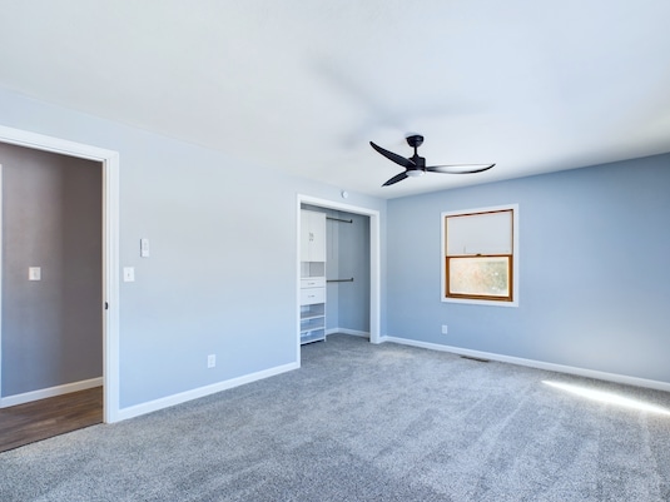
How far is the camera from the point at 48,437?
283 centimetres

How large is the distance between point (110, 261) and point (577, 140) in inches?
171

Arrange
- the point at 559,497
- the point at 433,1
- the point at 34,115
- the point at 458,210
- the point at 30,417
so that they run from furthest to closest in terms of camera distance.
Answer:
the point at 458,210 > the point at 30,417 > the point at 34,115 > the point at 559,497 > the point at 433,1

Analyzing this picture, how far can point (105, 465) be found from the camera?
2398 mm

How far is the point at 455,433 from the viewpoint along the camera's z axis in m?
2.69

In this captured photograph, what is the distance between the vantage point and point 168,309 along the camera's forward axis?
135 inches

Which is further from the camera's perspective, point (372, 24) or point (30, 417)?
point (30, 417)

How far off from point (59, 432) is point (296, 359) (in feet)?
7.67

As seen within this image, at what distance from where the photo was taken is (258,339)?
4.18 meters

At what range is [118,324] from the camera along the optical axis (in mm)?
3105

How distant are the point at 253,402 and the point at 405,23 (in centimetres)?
327

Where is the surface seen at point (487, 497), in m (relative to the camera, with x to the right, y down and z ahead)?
(0.87, 1.40, 1.92)

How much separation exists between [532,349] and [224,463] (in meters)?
3.89

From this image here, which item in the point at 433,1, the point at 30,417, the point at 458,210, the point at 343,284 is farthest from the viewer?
the point at 343,284

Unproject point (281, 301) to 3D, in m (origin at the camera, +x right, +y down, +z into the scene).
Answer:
(-0.65, 0.63, 4.44)

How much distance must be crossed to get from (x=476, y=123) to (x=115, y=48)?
2.52 meters

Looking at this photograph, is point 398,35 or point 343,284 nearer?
point 398,35

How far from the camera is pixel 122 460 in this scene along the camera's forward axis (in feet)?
8.06

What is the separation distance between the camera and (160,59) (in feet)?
7.07

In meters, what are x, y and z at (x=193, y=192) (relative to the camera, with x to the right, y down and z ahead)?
(-1.39, -0.58, 3.64)

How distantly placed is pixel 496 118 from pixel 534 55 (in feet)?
2.77

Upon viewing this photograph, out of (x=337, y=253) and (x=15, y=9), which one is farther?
(x=337, y=253)

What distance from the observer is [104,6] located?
5.74 ft
